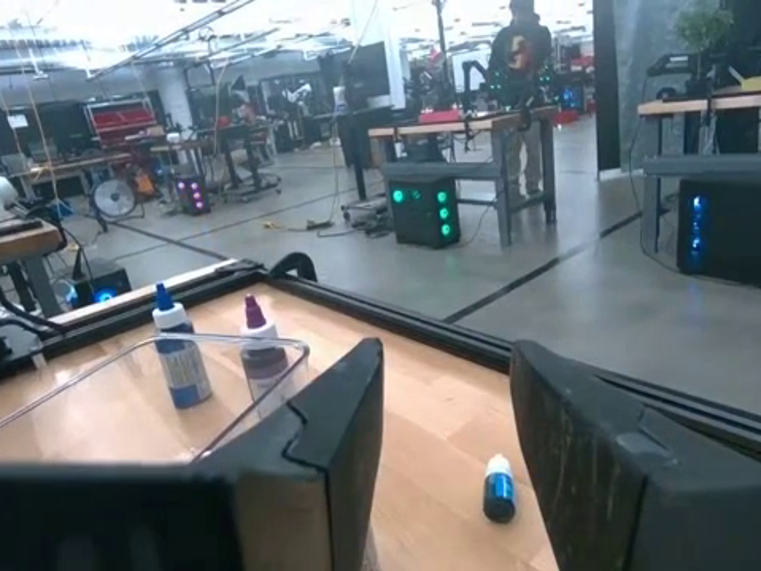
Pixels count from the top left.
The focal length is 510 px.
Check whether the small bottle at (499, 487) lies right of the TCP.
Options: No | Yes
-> Yes
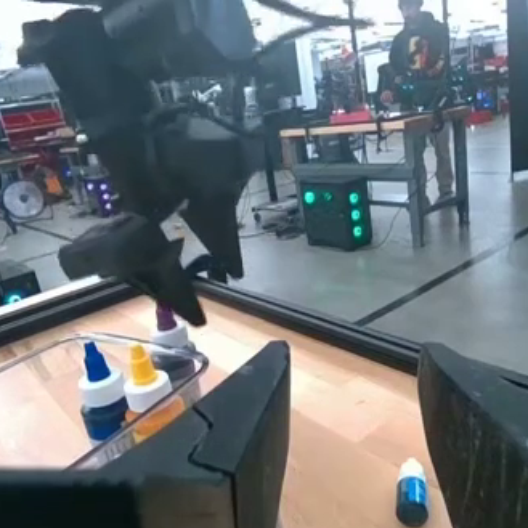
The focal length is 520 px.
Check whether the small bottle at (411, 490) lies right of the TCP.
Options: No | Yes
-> Yes
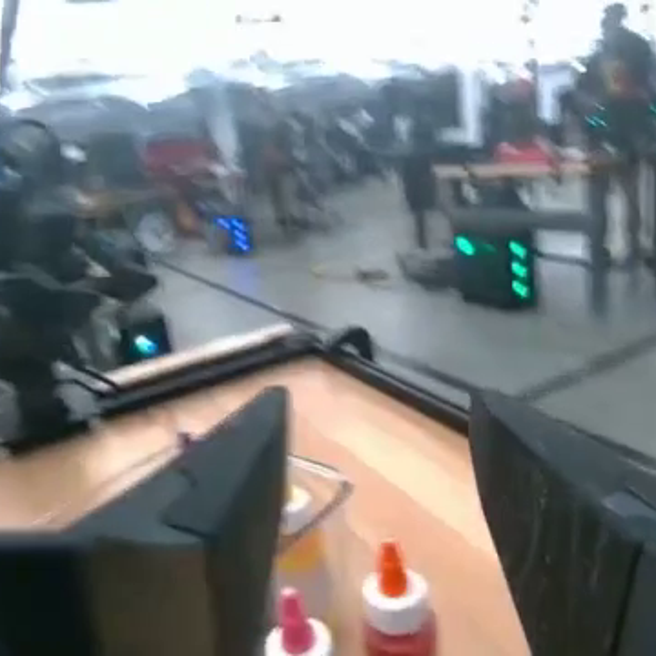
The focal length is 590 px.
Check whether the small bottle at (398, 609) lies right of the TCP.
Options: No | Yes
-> Yes
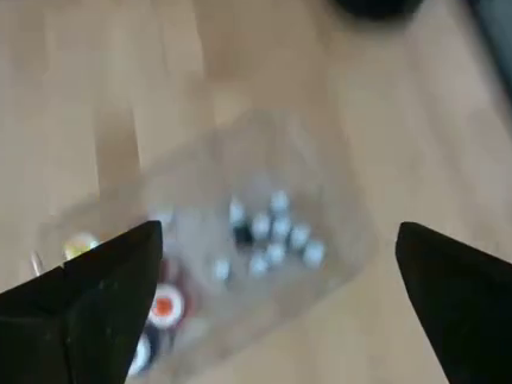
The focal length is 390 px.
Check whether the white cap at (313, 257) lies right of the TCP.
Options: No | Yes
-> Yes
